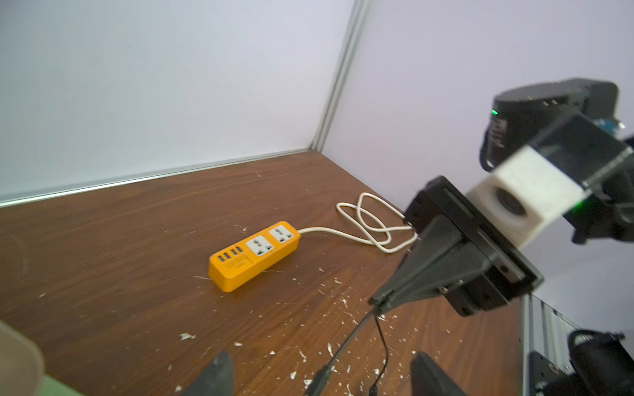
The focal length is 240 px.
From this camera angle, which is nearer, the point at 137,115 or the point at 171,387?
the point at 171,387

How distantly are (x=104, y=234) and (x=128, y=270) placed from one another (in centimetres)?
7.6

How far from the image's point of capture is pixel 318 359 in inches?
11.94

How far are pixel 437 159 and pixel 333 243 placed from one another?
0.358 m

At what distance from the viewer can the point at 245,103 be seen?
58.0 centimetres

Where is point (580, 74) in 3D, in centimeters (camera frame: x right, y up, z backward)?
(48.3, 21.1, -45.7)

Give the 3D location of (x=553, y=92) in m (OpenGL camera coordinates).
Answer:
(0.174, 0.072, -0.182)

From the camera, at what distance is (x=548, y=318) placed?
51.9 cm

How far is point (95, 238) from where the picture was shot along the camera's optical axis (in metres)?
0.344

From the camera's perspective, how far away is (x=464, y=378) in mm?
348

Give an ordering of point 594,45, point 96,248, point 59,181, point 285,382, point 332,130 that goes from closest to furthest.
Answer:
point 285,382 < point 96,248 < point 59,181 < point 594,45 < point 332,130

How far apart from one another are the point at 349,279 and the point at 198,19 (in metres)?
0.490

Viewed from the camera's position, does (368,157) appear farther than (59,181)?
Yes

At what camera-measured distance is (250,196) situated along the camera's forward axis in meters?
0.530

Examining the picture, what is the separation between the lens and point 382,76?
0.680 meters

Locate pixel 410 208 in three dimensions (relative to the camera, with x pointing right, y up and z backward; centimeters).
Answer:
(8.7, -1.0, -22.2)

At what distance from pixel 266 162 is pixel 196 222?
0.932 feet

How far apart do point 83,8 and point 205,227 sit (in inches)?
12.10

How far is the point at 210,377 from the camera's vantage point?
7.3 cm

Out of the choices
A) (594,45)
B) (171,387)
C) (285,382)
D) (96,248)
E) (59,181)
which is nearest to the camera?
(171,387)

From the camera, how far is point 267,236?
1.333ft

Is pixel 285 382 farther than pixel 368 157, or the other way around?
pixel 368 157

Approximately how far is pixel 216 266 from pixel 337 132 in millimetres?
590
